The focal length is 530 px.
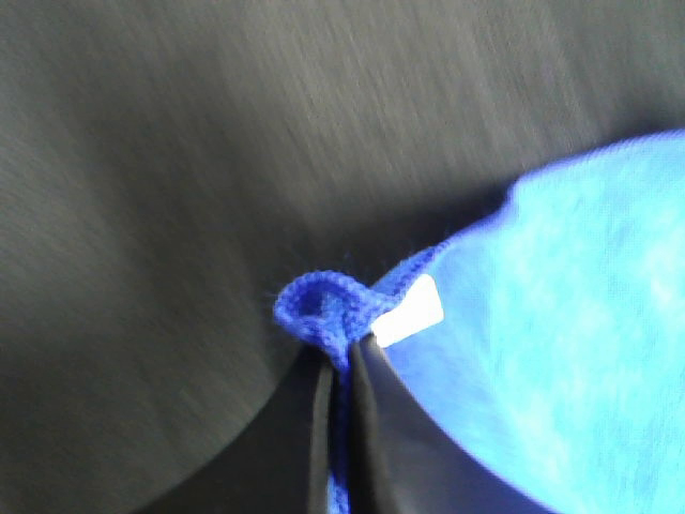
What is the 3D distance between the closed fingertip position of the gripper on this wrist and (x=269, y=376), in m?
0.064

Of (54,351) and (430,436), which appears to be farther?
(54,351)

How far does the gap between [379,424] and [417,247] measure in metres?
0.122

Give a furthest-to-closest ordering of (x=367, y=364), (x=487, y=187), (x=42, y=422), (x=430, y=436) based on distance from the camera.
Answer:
(x=487, y=187)
(x=42, y=422)
(x=367, y=364)
(x=430, y=436)

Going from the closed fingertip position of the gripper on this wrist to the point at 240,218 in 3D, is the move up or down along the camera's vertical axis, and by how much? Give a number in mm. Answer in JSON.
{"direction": "up", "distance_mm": 37}

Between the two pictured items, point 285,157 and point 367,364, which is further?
point 285,157

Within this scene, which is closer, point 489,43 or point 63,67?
point 63,67

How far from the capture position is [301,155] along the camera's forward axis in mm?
187

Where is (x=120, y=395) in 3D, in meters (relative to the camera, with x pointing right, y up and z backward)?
(-0.068, -0.050, -0.164)

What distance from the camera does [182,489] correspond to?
0.063 metres

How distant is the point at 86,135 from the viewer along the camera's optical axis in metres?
0.167

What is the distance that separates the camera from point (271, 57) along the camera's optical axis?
18.7 cm

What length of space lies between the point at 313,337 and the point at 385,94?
4.70 inches

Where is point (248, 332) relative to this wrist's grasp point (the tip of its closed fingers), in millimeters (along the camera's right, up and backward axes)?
(-31, -1, -56)

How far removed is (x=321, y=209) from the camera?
0.188m

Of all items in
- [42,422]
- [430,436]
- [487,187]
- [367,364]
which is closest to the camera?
[430,436]

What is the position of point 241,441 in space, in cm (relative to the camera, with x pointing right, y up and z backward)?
(-1.4, -2.9, -7.5)

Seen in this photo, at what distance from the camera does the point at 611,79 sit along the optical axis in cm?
23.0

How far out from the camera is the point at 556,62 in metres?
0.222

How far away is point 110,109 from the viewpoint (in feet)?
0.558

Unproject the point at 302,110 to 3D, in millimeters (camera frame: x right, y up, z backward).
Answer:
(-14, 44, -189)

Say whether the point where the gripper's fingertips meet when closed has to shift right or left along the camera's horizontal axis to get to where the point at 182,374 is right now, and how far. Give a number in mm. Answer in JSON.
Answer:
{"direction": "left", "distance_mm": 50}

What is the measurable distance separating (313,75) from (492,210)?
0.087 meters

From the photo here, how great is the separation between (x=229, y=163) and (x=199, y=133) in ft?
0.045

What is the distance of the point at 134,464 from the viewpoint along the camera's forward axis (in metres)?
0.164

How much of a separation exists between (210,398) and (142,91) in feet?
0.335
